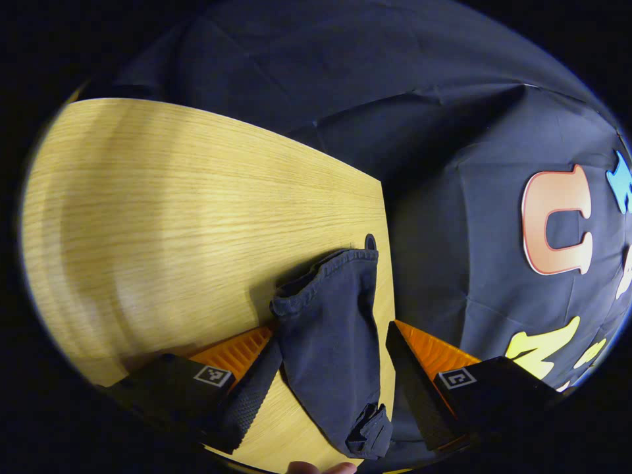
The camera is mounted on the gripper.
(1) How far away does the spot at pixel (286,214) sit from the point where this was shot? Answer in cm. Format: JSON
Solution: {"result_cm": 16.2}
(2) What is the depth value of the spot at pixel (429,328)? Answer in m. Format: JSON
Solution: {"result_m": 0.396}
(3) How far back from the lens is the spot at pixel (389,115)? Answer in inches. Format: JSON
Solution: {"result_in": 15.4}
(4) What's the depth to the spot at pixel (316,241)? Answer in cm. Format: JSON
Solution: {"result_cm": 19.5}
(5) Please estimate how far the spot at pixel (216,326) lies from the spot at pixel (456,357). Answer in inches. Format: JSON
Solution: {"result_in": 5.0}
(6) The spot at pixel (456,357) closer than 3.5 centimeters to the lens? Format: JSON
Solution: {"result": false}
